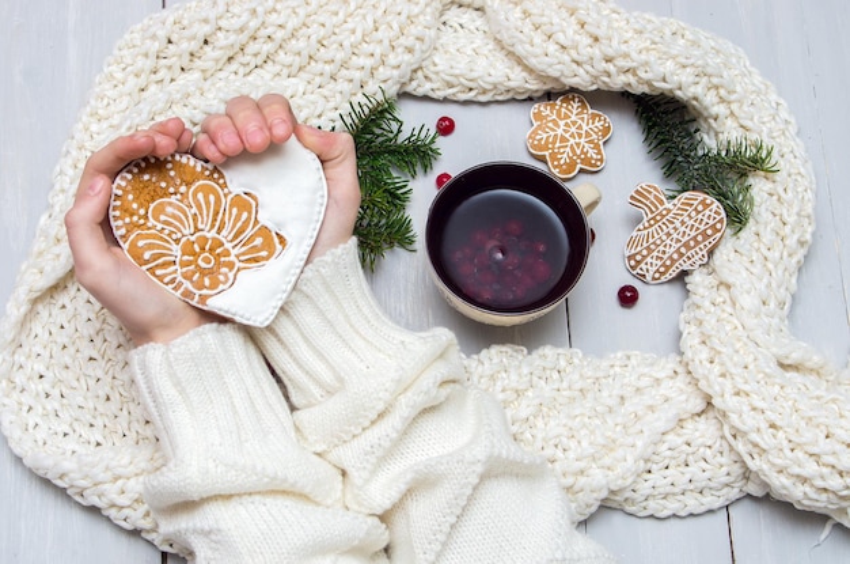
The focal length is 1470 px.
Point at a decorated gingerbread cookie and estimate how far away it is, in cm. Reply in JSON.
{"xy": [222, 226], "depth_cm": 84.0}
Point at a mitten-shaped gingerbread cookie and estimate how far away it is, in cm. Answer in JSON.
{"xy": [672, 233], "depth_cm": 91.2}
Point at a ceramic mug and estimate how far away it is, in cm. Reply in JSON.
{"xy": [508, 241], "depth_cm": 89.1}
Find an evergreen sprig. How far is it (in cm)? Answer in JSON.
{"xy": [386, 174], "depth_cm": 92.0}
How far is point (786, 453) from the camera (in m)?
0.873
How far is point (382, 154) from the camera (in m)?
0.927
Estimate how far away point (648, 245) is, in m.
0.920
